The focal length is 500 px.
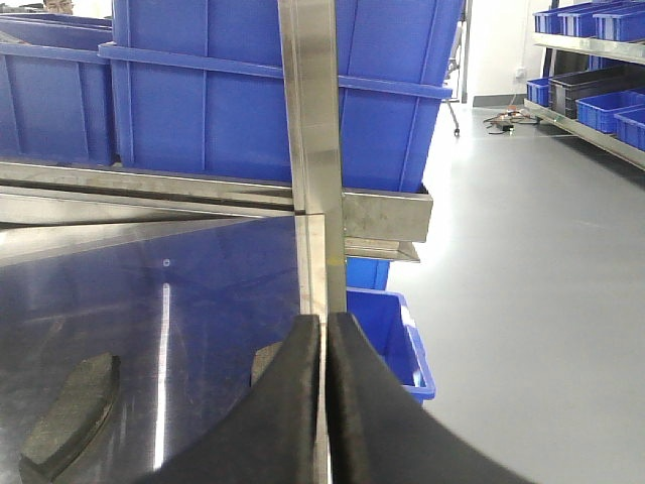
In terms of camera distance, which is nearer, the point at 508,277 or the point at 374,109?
the point at 374,109

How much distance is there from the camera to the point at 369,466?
6.3 cm

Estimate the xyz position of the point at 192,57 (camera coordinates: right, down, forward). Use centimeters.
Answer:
(-16.4, -21.4, 63.7)

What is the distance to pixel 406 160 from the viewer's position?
710mm

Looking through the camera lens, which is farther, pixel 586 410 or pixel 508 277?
pixel 508 277

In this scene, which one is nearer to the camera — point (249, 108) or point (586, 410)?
point (249, 108)

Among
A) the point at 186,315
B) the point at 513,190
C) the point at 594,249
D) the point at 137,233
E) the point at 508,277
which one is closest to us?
the point at 186,315

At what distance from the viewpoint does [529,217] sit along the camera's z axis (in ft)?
8.483

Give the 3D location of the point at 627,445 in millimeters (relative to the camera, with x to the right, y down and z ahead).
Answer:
(781, 561, 1277)

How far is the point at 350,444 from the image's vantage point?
70mm

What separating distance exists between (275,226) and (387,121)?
0.222m

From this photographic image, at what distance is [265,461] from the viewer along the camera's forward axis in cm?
6.5

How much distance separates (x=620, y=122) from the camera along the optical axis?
3.027 metres

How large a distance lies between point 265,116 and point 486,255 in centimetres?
177.0

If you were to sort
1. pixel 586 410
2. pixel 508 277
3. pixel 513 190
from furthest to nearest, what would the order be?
pixel 513 190, pixel 508 277, pixel 586 410

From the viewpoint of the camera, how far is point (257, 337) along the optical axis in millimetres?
406

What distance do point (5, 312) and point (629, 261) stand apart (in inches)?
90.72

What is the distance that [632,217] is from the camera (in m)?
2.524

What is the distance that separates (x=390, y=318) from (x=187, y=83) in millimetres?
853

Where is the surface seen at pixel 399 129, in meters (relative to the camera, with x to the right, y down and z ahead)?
(0.108, -0.134, 0.693)

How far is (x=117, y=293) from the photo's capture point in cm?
47.4

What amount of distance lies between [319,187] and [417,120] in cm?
17.6

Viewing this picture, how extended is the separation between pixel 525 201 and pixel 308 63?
98.23 inches
